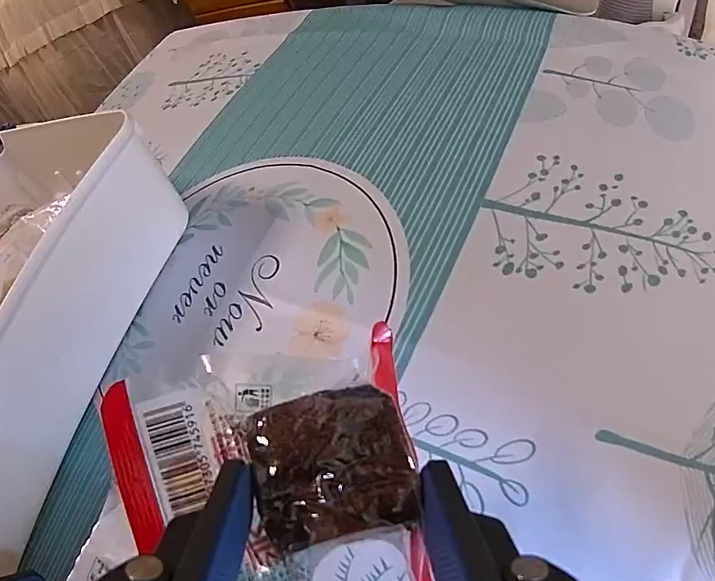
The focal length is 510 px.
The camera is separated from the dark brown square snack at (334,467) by 11.4 cm.
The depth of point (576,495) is 17.0 cm.
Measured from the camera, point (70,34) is 128.1 cm away.
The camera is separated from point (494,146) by 27.4 cm.
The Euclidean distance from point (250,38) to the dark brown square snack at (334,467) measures 44.5 cm.
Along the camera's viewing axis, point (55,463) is 23.6 cm out.
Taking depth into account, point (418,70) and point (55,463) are 34.7 cm apart.
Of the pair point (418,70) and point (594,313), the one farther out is point (418,70).
